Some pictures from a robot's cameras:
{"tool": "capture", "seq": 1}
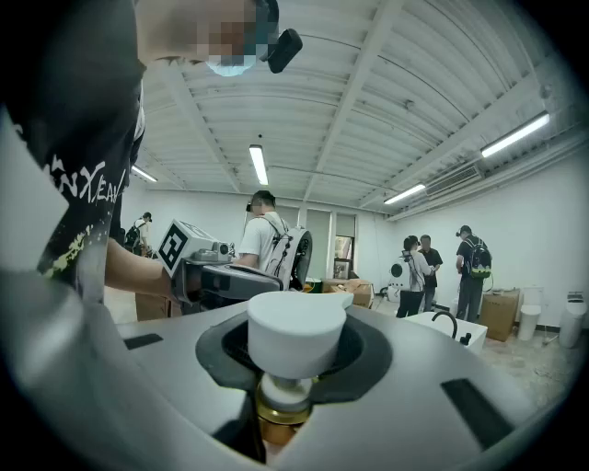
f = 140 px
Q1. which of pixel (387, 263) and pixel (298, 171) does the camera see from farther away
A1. Pixel (387, 263)

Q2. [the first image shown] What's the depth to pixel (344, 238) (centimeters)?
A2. 466 cm

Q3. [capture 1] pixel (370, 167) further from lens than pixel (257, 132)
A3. Yes

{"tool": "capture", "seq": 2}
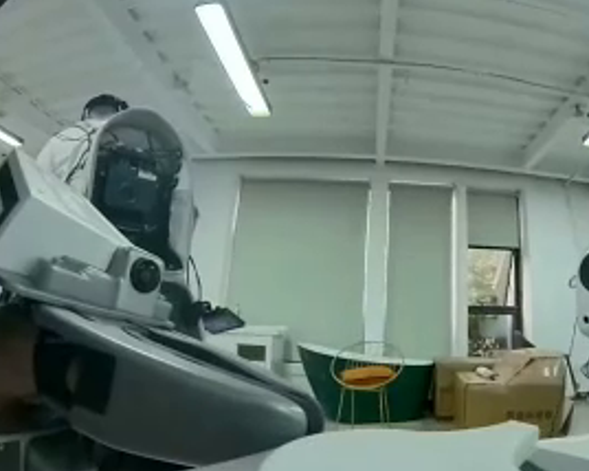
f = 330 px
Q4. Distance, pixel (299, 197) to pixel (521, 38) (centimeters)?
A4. 313 cm

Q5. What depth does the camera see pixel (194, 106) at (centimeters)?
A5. 391 cm

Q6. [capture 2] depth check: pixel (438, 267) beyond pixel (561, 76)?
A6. Yes

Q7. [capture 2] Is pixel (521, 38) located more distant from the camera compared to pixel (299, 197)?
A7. No

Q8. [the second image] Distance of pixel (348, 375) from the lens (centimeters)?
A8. 255 cm

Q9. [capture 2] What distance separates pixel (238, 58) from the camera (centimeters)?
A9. 258 cm

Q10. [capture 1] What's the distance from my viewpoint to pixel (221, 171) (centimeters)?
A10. 305 cm

